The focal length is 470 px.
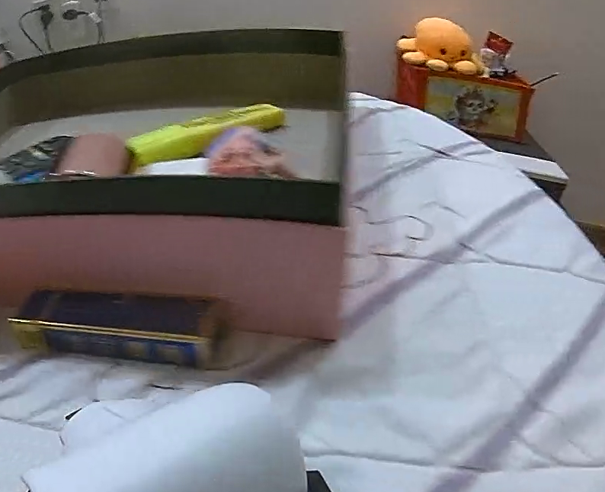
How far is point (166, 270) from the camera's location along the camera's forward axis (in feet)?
0.488

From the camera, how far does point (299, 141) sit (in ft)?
0.913

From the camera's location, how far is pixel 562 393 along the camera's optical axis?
14.0cm

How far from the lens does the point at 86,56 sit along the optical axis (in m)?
0.325

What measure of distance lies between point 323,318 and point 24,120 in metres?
0.330

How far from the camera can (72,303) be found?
0.153 metres

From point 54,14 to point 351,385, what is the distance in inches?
53.29

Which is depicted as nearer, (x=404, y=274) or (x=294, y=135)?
(x=404, y=274)

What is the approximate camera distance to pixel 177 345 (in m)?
0.141

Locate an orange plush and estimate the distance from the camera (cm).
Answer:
(441, 43), 100.8 cm

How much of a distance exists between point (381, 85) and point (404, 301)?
1.219 metres

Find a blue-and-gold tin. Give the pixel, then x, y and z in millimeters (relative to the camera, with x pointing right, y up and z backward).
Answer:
[125, 329], at (-57, -26, -143)

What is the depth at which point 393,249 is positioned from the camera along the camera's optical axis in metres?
0.197

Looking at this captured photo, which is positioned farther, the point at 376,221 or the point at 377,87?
the point at 377,87

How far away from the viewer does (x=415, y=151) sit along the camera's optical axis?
0.276 metres

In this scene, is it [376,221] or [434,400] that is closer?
[434,400]

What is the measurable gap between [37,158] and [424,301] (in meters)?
0.226

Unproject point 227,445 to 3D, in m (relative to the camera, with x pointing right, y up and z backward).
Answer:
(-0.013, -0.036, -0.079)

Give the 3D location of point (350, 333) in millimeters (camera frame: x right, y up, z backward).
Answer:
(17, -29, -158)
